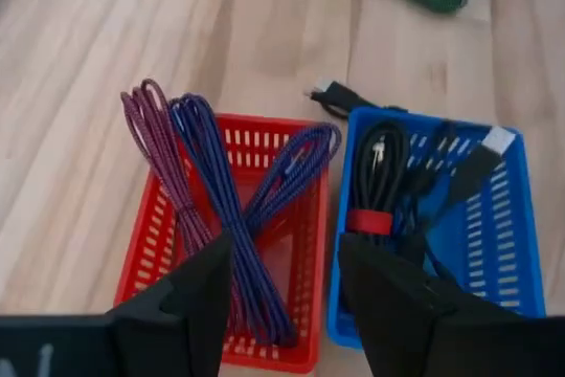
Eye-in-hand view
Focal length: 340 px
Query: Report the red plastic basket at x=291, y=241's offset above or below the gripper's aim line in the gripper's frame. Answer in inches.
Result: 2.6 inches down.
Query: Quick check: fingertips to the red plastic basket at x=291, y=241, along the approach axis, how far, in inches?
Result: 5.1 inches.
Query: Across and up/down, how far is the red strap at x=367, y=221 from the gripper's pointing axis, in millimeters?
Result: 58 millimeters right / 34 millimeters down.
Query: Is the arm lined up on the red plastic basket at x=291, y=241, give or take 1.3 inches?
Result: No.
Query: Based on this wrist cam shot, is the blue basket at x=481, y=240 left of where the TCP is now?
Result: No.
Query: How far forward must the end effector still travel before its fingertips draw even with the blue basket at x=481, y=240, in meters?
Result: 0.111 meters.
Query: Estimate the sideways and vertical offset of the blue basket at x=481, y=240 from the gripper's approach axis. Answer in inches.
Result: 5.7 inches right / 2.2 inches down.
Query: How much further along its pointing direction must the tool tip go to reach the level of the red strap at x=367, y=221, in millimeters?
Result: 95 millimeters.
